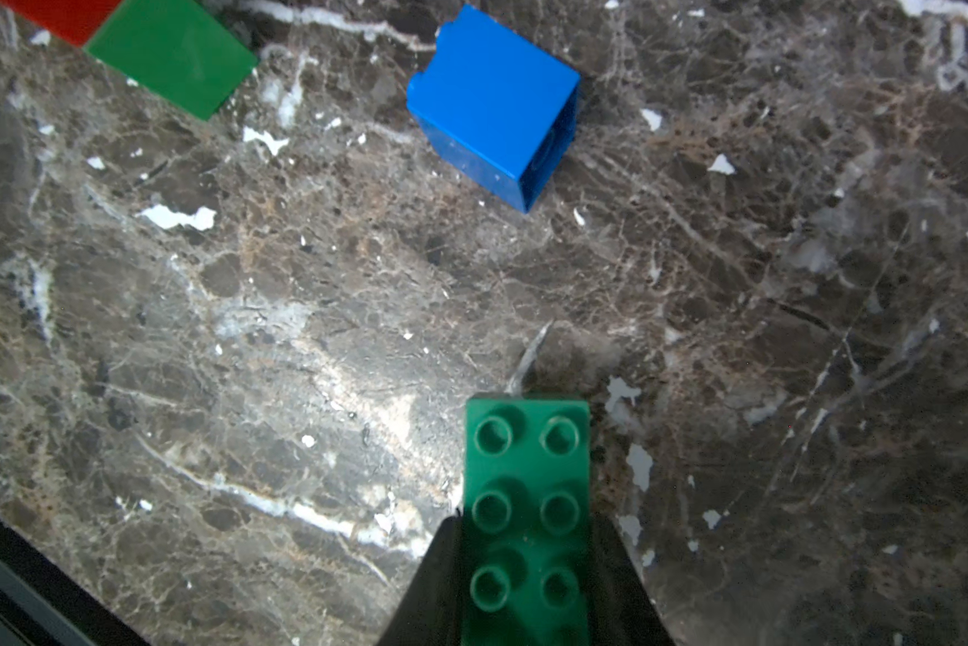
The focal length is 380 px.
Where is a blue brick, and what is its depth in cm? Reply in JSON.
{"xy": [492, 95], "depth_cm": 10.3}
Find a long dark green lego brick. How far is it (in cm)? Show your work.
Location: (162, 39)
Edges: (144, 85), (206, 12)
Span in the image = sqrt((206 - 144)**2 + (85 - 12)**2) = 96 px
Actual span ~ 3.0 cm
Depth = focal length * actual span / span in the image = 380 * 3.0 / 96 = 11.9 cm
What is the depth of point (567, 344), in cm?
13.3
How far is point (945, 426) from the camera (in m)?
0.12
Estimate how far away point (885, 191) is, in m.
0.12
